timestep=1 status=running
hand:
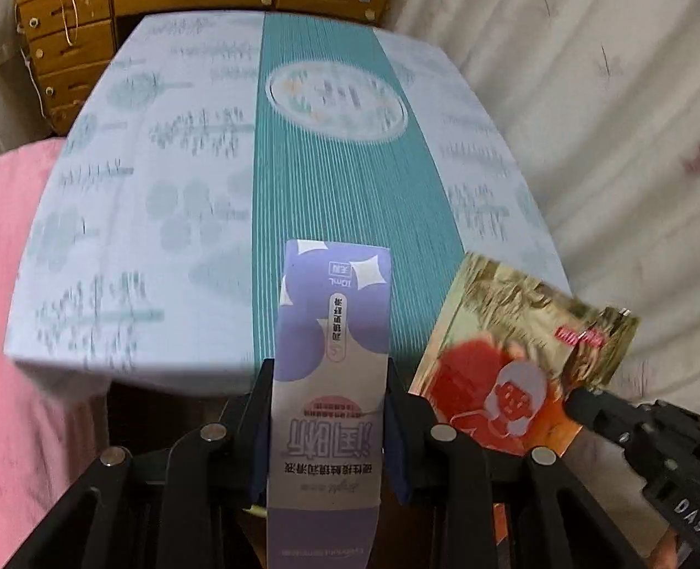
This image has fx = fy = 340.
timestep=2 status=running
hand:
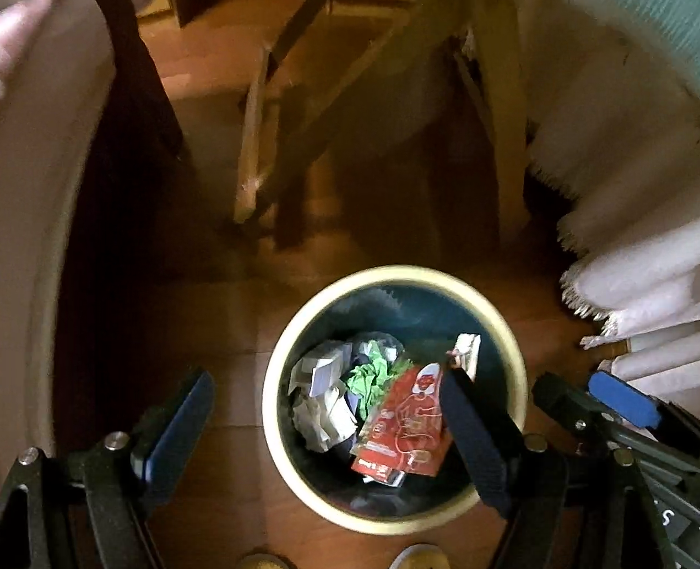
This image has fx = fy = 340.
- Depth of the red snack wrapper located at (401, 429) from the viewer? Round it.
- 0.32 m
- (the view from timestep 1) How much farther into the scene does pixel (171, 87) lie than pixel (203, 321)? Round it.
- 0.10 m
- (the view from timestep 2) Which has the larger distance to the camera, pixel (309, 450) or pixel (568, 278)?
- Pixel (568, 278)
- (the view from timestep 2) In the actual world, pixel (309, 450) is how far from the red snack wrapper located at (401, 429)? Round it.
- 0.11 m
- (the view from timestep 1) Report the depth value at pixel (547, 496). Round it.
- 0.05 m
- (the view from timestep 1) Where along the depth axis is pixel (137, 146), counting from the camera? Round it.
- 0.30 m
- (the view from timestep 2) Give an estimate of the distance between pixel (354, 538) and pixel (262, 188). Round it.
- 0.53 m
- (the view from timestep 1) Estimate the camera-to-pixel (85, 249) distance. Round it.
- 0.24 m
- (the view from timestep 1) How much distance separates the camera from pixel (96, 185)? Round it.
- 0.27 m
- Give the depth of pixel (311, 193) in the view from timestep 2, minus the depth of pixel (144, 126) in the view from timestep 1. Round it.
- 0.28 m
